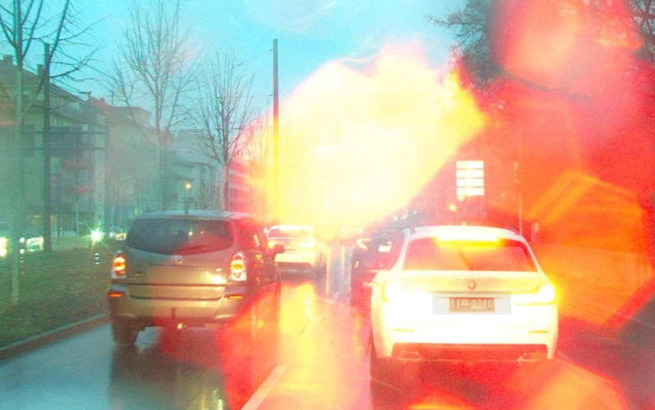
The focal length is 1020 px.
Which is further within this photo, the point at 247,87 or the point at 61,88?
the point at 247,87

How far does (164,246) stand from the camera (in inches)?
463

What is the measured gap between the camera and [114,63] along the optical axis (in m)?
25.4

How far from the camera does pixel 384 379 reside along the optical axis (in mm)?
9088

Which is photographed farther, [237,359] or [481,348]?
[237,359]

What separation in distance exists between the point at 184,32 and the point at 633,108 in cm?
1289

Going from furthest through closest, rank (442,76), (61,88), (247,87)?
1. (442,76)
2. (247,87)
3. (61,88)

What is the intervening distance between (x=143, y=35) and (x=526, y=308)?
18.5 m

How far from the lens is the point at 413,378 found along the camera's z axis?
905 cm

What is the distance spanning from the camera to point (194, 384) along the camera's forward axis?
11.7 m

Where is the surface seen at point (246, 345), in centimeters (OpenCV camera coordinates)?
(-93, 152, 1175)

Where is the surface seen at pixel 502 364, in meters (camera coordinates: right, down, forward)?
(1.58, 1.37, 9.13)

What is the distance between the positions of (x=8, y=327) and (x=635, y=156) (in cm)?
1939

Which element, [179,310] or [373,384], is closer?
[373,384]

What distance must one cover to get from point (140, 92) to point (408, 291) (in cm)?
1788

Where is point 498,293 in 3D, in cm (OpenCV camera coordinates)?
(154, 77, 914)

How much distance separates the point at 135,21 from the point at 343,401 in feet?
60.6

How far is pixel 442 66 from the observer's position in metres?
66.6

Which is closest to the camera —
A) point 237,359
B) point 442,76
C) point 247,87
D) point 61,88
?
point 237,359

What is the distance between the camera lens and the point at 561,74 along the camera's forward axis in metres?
36.8

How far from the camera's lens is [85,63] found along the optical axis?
16178 millimetres

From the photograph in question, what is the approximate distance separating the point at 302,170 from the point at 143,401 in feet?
180

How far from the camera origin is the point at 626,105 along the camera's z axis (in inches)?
1149
